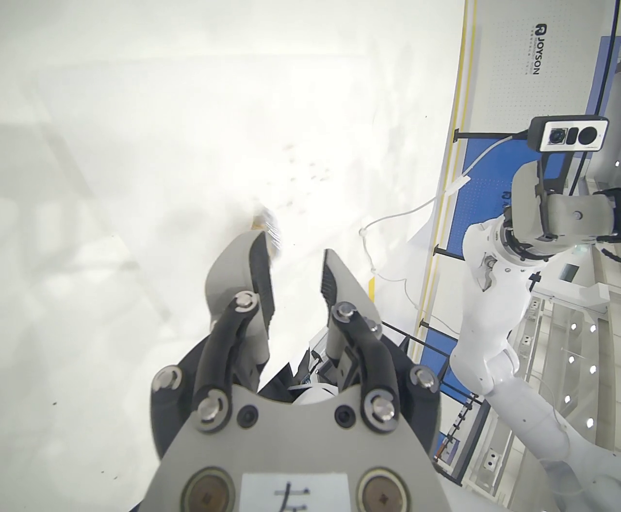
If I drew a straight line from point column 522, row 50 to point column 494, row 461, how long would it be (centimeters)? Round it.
around 612 cm
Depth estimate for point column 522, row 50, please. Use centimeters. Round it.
around 164 cm
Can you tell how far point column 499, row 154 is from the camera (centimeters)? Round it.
around 213 cm
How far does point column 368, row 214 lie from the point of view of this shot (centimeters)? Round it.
around 38 cm
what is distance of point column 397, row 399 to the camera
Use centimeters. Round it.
around 6 cm
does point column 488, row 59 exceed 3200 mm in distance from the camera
no
